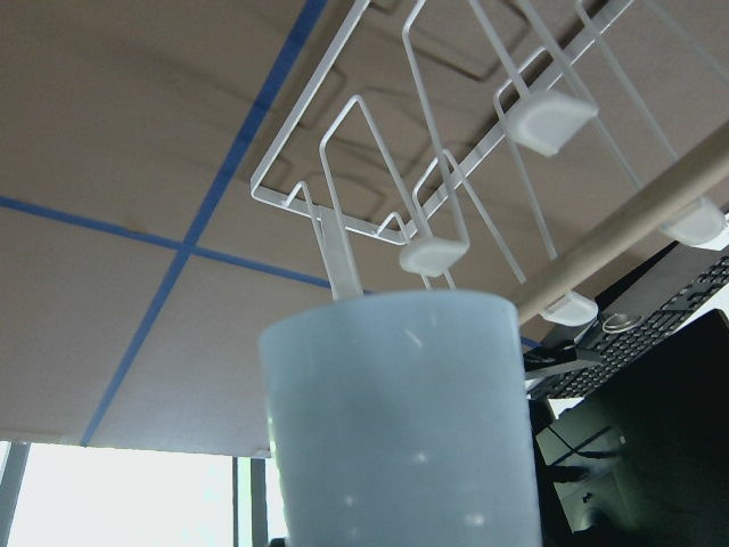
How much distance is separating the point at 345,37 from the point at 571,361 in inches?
24.49

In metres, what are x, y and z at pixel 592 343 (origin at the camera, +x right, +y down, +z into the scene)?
(0.353, 0.112, 0.820)

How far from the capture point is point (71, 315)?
447 millimetres

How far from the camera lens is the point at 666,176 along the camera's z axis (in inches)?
6.85

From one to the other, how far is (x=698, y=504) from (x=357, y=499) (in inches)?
22.82

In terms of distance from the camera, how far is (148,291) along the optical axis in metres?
0.44

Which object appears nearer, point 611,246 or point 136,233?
point 611,246

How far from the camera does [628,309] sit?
66.1cm

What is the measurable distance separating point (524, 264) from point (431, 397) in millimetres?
414

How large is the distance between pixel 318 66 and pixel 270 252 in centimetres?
16.5

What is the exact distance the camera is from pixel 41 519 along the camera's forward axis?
1.74 metres

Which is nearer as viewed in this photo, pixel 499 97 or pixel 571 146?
pixel 499 97

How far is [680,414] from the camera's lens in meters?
0.56

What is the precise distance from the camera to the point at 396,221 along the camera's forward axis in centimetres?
41.3

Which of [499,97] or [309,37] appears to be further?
[499,97]

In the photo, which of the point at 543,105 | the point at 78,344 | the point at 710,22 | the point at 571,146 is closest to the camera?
the point at 543,105

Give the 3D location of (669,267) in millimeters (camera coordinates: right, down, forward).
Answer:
(347, -5, 601)

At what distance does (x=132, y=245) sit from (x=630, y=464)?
0.59 metres

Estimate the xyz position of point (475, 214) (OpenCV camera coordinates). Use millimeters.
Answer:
(89, -46, 425)

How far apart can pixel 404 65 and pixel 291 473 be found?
260 millimetres

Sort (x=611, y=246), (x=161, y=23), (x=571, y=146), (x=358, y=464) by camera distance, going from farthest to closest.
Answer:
(x=571, y=146), (x=161, y=23), (x=611, y=246), (x=358, y=464)

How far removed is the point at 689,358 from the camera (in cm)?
56.6

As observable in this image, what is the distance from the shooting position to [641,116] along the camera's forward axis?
372mm
